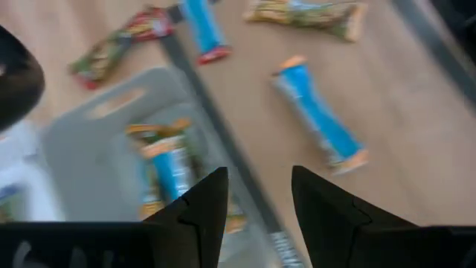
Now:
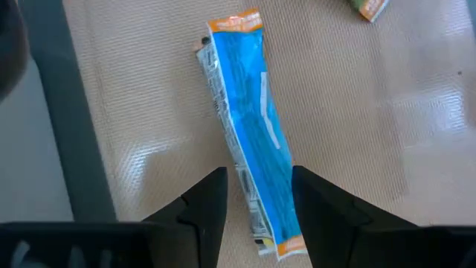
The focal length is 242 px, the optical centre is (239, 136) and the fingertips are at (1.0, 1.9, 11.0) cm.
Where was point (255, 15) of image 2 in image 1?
[297, 56]
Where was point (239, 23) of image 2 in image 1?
[291, 62]
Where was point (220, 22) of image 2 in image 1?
[281, 63]
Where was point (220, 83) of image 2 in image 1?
[291, 93]
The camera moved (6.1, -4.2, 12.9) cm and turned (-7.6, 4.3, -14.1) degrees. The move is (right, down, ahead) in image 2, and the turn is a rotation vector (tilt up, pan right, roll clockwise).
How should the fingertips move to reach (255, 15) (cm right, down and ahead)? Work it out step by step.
Match in image 1: (297, 56)
Lens distortion: small
Corrected for the turn = (297, 56) rotated by (7.6, -4.3, 14.1) degrees = (303, 36)
Shift in x = 303 − 255 = 48 px
Pixels from centre = 303 − 239 = 64 px
Depth = (focal length × move right − pixels from centre × move ahead) ÷ shift = (242 × 6.1 − 64 × 12.9) ÷ 48 = (1476.2 − 825.6) ÷ 48 = 650.6 ÷ 48 = 13.6 cm
Right of the camera = (x − centre x) × depth ÷ focal length = (255 − 239) × 13.6 ÷ 242 = 0.9 cm
Down from the camera = (y − centre y) × depth ÷ focal length = (15 − 136) × 13.6 ÷ 242 = -6.8 cm
From the fingertips = (right, down, depth) − fingertips = (0.9, -6.8, 13.6) − (1.0, 1.9, 11.0) = (-0.1, -8.7, 2.6) cm
Between the fingers? no
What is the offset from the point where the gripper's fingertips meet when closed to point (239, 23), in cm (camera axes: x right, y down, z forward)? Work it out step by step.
Match in image 1: (291, 62)
Lens distortion: small
Corrected for the turn = (291, 62) rotated by (7.6, -4.3, 14.1) degrees = (295, 41)
Shift in x = 295 − 239 = 56 px
Pixels from centre = 295 − 239 = 56 px
Depth = (focal length × move right − pixels from centre × move ahead) ÷ shift = (242 × 6.1 − 56 × 12.9) ÷ 56 = (1476.2 − 722.4) ÷ 56 = 753.8 ÷ 56 = 13.5 cm
Right of the camera = (x − centre x) × depth ÷ focal length = (239 − 239) × 13.5 ÷ 242 = 0.0 cm
Down from the camera = (y − centre y) × depth ÷ focal length = (23 − 136) × 13.5 ÷ 242 = -6.3 cm
From the fingertips = (right, down, depth) − fingertips = (0.0, -6.3, 13.5) − (1.0, 1.9, 11.0) = (-1.0, -8.2, 2.5) cm
Between the fingers? no
